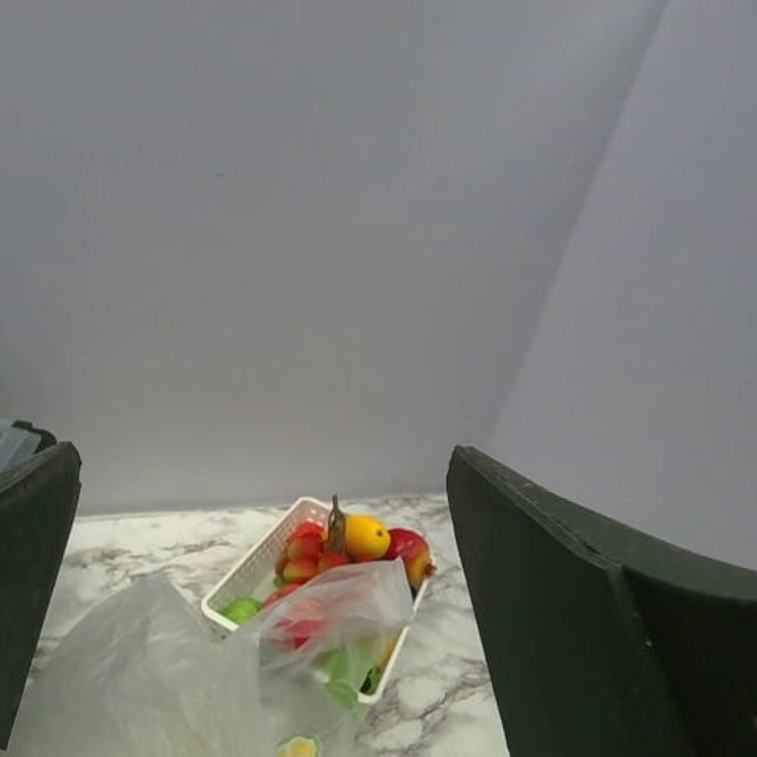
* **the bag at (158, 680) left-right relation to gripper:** Left
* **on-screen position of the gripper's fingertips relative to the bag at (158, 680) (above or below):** Above
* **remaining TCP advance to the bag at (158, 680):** 3.1 cm
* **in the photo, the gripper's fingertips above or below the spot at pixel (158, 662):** Above
